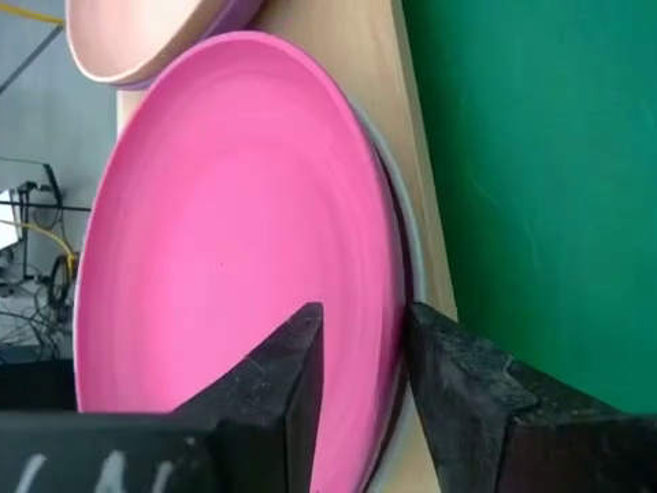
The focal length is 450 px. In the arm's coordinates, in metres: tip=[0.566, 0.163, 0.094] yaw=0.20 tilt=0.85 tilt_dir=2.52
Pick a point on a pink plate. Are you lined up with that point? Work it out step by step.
Pink plate: at (241, 226)
Where the gripper would land if lowered vertically: (371, 328)
Offset right in the picture: about -0.078 m
Offset up in the picture: about 0.045 m
Picture right, in the arm's axes = (cos(yaw), sin(yaw)) = (cos(0.20), sin(0.20)) = (0.980, 0.199)
Picture up, in the arm's axes = (-sin(yaw), cos(yaw)) = (-0.199, 0.980)
Move = offset right * picture right + offset up * picture up = -0.078 * (0.980, 0.199) + 0.045 * (-0.199, 0.980) = (-0.085, 0.029) m
Target = tip + move = (0.566, 0.163) + (-0.085, 0.029) = (0.481, 0.192) m
Distance to move = sqrt((-0.085)^2 + 0.029^2) = 0.090 m
Lined up (within 0.02 m)? 0.090 >= 0.02, so no
